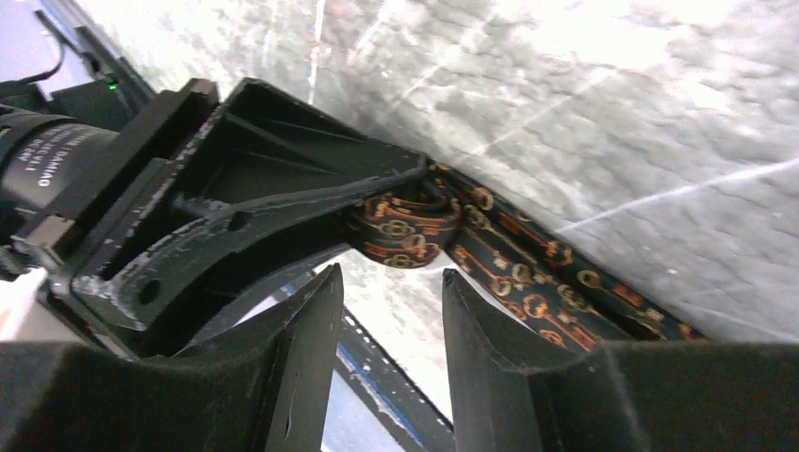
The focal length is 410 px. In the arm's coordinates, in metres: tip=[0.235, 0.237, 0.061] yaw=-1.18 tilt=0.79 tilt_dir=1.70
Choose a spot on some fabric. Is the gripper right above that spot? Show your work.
Fabric: at (445, 216)
Where the gripper would land: (454, 229)
Gap right in the image: about -0.005 m
Gap up in the image: about 0.004 m
Image right, in the arm's axes = (cos(yaw), sin(yaw)) = (cos(-1.18), sin(-1.18)) = (0.381, -0.925)
Image up, in the arm's axes = (-sin(yaw), cos(yaw)) = (0.925, 0.381)
Move = gap right * image right + gap up * image up = -0.005 * (0.381, -0.925) + 0.004 * (0.925, 0.381) = (0.002, 0.006) m
Goal = tip + move = (0.235, 0.237) + (0.002, 0.006) = (0.237, 0.243) m
Length of the move = sqrt(0.002^2 + 0.006^2) = 0.006 m
Lined up (within 0.02 m)? 0.006 < 0.02, so yes
